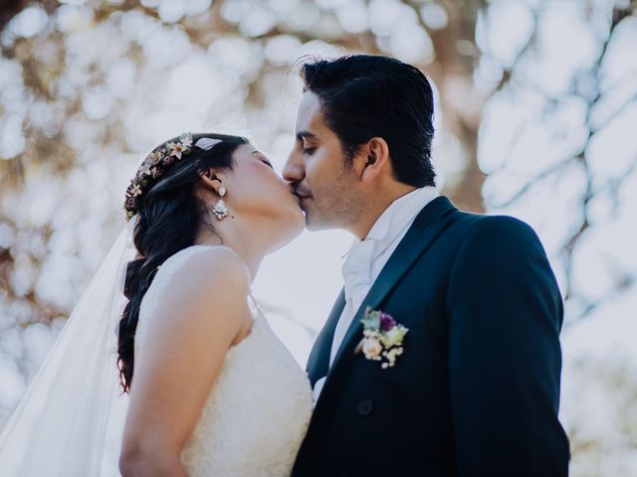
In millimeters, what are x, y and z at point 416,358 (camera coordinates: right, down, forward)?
(318, 389, 2959)

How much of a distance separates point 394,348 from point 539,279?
52 centimetres

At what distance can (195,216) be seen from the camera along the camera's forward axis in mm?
3615

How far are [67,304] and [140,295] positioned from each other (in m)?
4.87

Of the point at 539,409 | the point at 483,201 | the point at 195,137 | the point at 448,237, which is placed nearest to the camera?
the point at 539,409

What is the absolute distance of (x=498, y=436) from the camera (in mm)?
2697

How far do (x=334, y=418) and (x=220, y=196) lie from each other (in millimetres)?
1078

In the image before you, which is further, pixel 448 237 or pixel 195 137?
pixel 195 137

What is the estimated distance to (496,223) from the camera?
3.08 m

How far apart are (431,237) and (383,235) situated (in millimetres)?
388

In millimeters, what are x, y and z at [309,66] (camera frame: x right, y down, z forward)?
(-43, -784, 4148)

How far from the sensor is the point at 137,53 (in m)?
7.92

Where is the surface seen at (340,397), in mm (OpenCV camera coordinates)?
(75, 534, 3072)

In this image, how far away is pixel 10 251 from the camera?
8188mm

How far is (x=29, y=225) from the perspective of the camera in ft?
26.5

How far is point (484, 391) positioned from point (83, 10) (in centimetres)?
613

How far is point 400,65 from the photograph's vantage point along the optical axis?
4000 millimetres

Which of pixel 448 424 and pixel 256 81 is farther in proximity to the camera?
pixel 256 81

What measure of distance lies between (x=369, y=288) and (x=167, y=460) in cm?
101

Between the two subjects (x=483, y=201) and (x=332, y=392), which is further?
(x=483, y=201)

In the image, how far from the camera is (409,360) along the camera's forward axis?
2.96 meters

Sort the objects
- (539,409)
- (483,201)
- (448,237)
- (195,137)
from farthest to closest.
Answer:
(483,201), (195,137), (448,237), (539,409)

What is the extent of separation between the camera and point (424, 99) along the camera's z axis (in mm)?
4023
